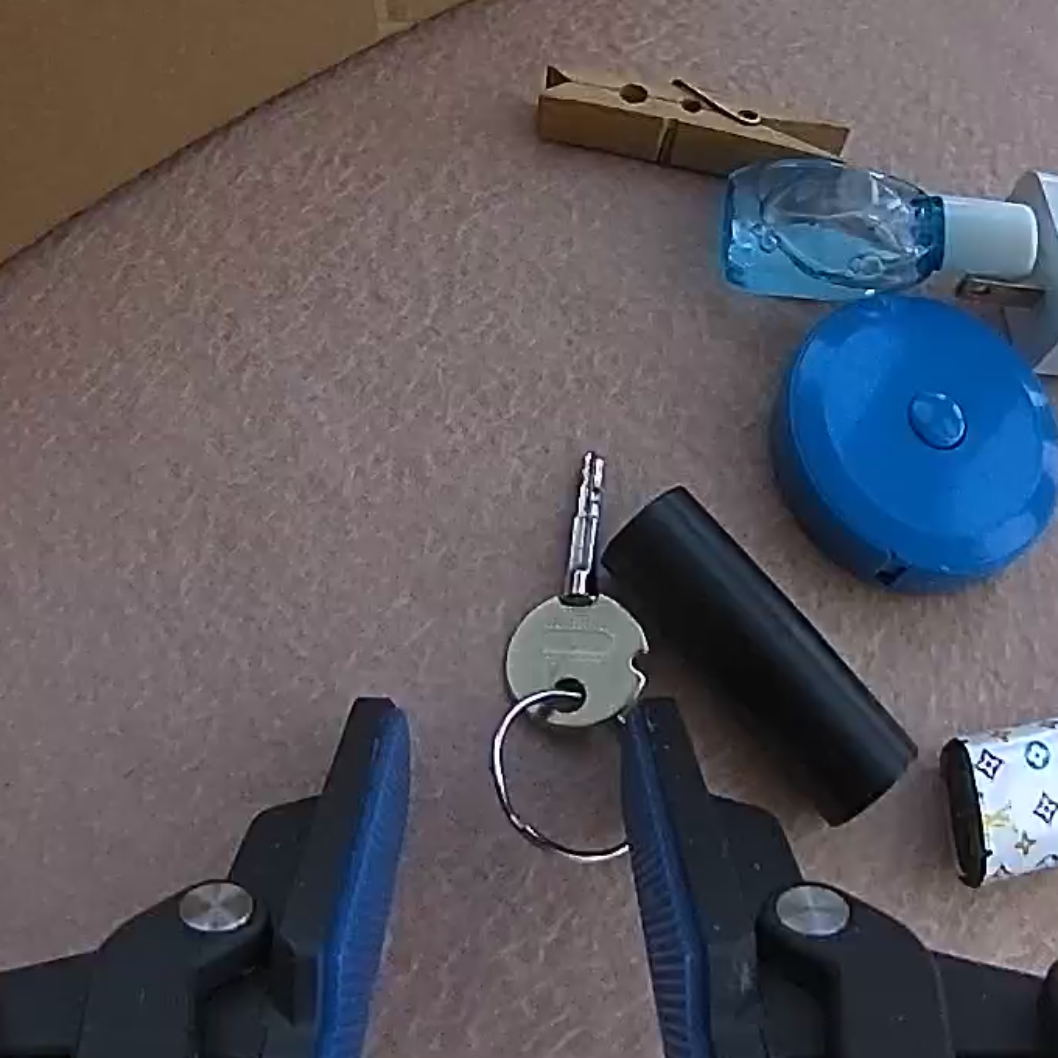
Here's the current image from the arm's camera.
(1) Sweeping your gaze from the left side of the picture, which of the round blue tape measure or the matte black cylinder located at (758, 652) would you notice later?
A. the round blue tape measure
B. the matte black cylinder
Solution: A. the round blue tape measure
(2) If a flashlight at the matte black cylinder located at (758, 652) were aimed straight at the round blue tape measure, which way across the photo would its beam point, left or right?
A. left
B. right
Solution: B. right
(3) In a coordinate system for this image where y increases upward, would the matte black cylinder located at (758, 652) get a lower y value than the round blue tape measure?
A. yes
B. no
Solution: A. yes
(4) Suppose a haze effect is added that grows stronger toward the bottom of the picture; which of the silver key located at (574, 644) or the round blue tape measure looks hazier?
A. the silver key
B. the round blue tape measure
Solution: A. the silver key
